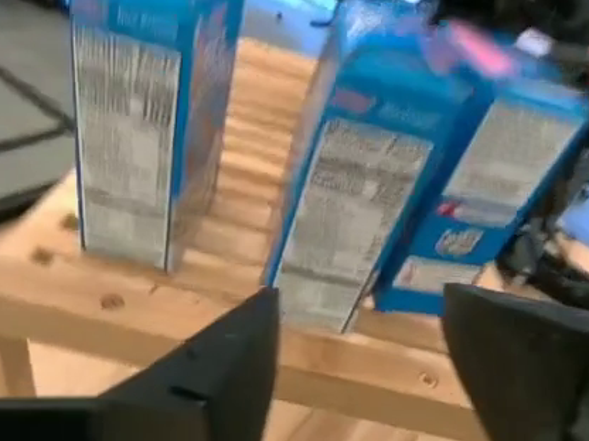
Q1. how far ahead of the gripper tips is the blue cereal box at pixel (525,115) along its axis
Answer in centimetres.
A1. 7.0 cm

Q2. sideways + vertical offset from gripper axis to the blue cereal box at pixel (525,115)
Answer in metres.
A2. right by 0.064 m, then up by 0.038 m

